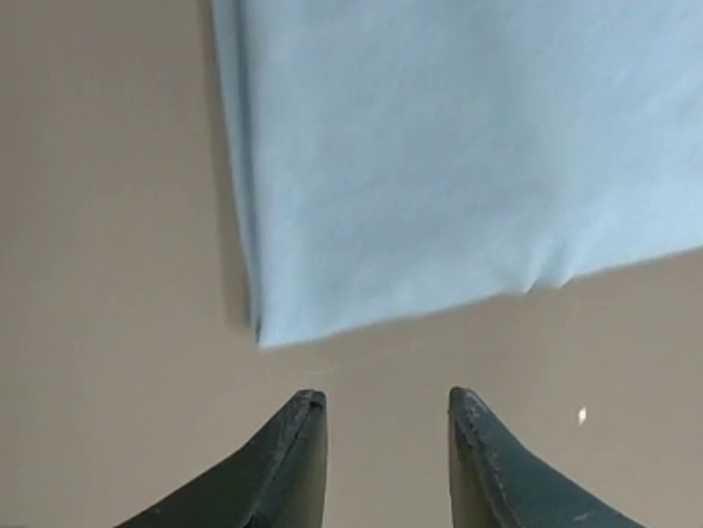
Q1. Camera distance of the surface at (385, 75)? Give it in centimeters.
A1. ~25.3 cm

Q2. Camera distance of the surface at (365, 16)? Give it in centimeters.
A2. ~24.2 cm

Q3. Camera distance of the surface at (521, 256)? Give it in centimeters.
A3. ~29.4 cm

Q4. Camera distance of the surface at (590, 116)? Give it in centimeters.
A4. ~29.4 cm

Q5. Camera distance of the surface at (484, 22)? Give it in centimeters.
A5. ~25.8 cm

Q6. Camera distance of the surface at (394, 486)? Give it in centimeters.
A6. ~32.0 cm

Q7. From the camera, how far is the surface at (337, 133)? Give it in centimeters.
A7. ~25.2 cm

